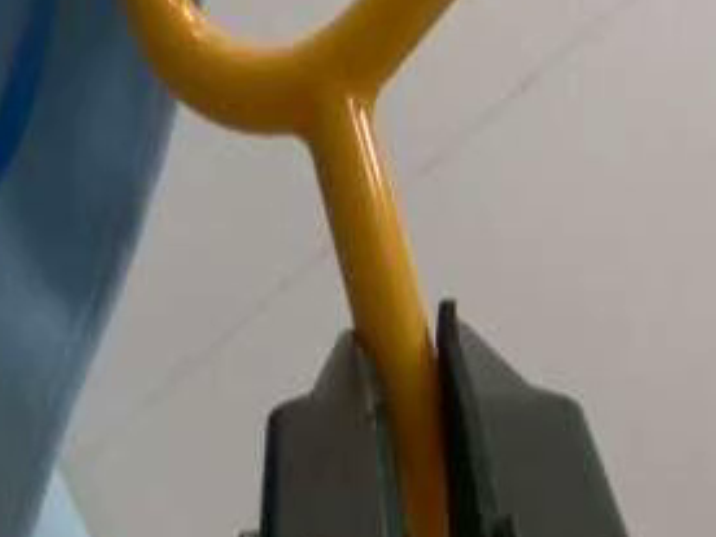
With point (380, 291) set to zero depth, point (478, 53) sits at 65.8 centimetres.
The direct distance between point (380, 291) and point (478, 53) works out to 68.2 centimetres.
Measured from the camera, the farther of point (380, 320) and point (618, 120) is point (618, 120).
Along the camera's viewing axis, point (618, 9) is 80.8 centimetres out.
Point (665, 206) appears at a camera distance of 76.6 centimetres.
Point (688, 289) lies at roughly 74.8 centimetres from the camera.
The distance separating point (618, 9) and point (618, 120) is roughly 8.3 centimetres.
